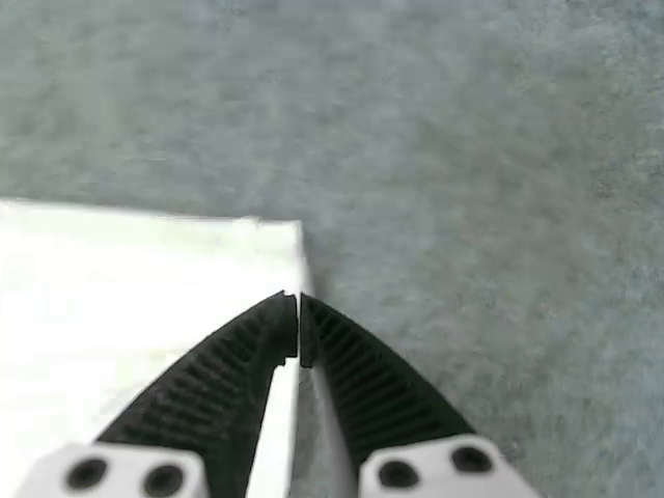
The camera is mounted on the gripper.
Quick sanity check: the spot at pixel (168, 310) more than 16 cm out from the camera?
Yes.
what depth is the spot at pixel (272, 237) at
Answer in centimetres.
The spot at pixel (272, 237) sits about 20.7 cm away.
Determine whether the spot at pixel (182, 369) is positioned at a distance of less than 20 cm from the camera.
Yes.
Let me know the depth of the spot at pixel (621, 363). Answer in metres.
I'd estimate 0.237 m.
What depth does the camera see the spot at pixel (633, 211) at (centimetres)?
Close to 22.5 cm.
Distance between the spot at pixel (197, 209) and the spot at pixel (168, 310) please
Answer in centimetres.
My estimate is 4.8 cm.
